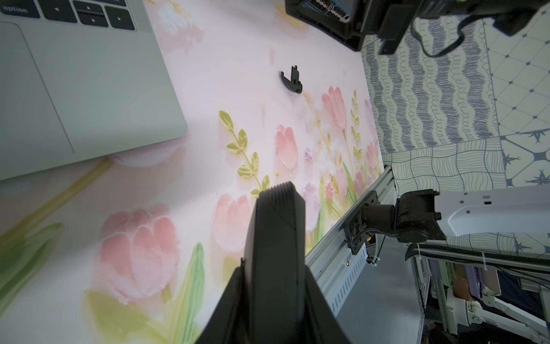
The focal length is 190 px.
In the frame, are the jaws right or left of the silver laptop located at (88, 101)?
right

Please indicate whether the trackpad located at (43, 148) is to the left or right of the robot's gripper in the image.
left

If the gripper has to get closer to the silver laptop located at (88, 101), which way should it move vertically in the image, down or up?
up

